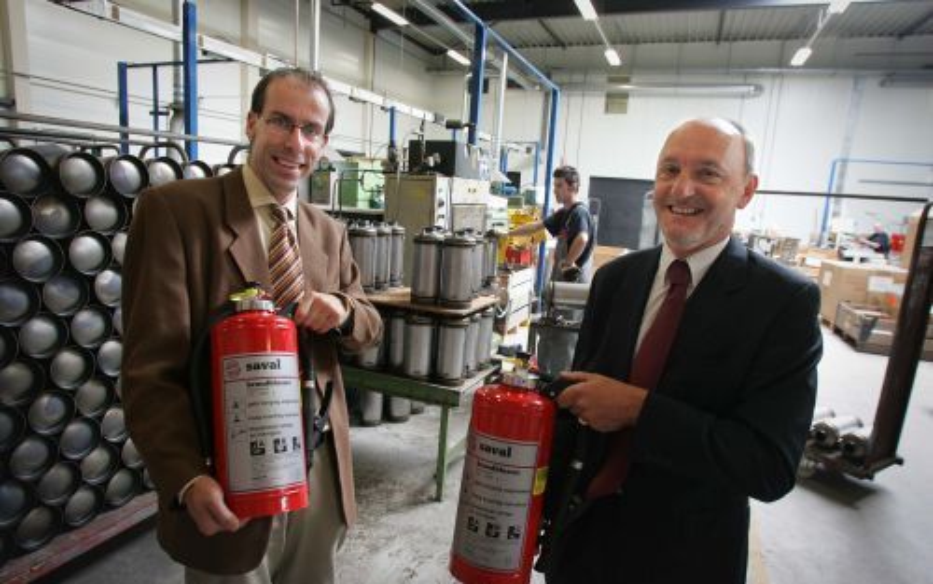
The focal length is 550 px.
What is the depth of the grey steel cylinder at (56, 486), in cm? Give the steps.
Edge pixels: (72, 466), (41, 502)
Real span ≈ 17.9 cm
Apparent span = √((72 - 41)² + (502 - 466)²) = 48 px
Distance = focal length · real span / apparent span = 550 · 17.9 / 48 = 205.1 cm
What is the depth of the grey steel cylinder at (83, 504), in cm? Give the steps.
Edge pixels: (81, 486), (81, 526)
Real span ≈ 15.6 cm
Apparent span = 526 - 486 = 40 px
Distance = focal length · real span / apparent span = 550 · 15.6 / 40 = 214.5 cm
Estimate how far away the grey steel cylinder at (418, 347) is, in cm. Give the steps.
Edge pixels: (420, 316), (416, 378)
Real span ≈ 30.0 cm
Apparent span = √((420 - 416)² + (378 - 316)²) = 62 px
Distance = focal length · real span / apparent span = 550 · 30.0 / 62 = 266.1 cm
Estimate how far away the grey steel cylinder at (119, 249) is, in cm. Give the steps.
Edge pixels: (122, 231), (116, 263)
Real span ≈ 12.9 cm
Apparent span = √((122 - 116)² + (263 - 231)²) = 33 px
Distance = focal length · real span / apparent span = 550 · 12.9 / 33 = 215.0 cm
